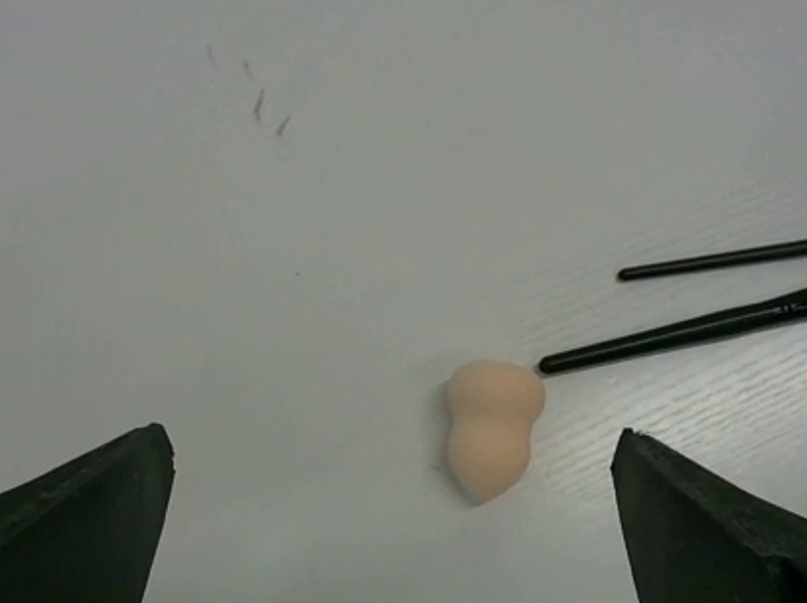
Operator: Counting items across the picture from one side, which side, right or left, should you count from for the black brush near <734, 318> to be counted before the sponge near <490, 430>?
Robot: Right
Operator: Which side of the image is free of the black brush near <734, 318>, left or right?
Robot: Left
